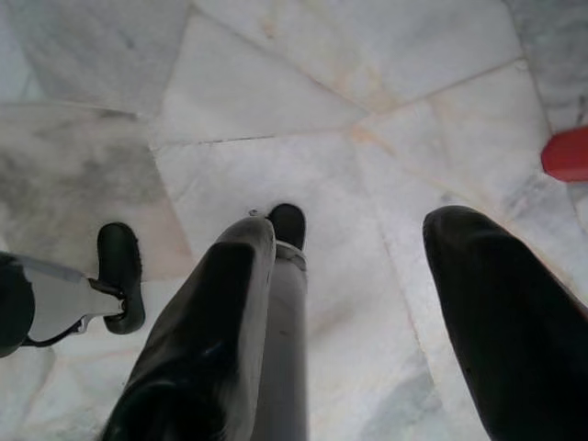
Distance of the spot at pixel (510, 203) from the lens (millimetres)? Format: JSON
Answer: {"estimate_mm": 614}
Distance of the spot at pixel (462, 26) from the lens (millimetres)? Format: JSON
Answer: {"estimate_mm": 590}
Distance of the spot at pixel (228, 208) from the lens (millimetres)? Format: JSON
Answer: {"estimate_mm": 623}
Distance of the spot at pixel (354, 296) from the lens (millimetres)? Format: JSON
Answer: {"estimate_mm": 625}
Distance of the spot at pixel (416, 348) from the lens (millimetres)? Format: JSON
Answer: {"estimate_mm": 626}
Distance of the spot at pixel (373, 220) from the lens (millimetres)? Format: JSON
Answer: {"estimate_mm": 616}
